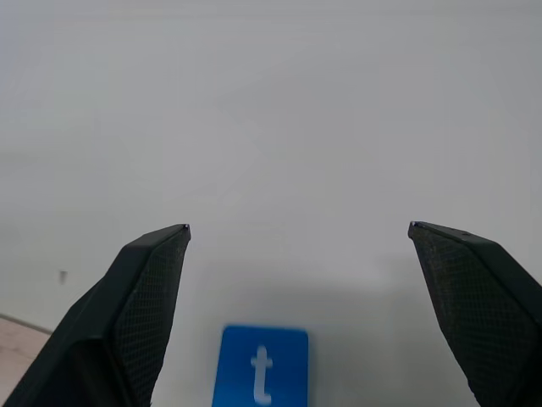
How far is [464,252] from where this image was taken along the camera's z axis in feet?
0.251

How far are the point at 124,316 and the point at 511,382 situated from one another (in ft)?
0.240

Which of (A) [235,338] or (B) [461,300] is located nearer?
(B) [461,300]

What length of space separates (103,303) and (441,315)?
80mm

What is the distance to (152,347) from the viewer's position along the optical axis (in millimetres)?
72

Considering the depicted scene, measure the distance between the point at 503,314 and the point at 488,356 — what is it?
11mm

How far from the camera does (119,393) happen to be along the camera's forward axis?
62 millimetres

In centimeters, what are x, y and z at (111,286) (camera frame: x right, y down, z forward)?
(-3.0, 1.6, 6.5)

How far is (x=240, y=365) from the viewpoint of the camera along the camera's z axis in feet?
0.366

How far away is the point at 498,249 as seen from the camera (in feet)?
0.244

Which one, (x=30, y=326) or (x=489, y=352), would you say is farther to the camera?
(x=30, y=326)

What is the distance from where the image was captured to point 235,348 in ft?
0.377

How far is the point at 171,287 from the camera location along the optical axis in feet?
0.285

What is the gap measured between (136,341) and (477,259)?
73 mm

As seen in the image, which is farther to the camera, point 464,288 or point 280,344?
point 280,344

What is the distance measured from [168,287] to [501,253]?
78 millimetres

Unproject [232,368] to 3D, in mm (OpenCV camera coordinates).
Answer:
(-12, 55, 111)

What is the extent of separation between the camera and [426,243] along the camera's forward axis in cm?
9.4

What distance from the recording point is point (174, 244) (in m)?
0.090

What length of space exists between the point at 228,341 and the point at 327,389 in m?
0.038

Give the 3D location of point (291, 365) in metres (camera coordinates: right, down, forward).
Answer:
(0.008, 0.054, 0.111)
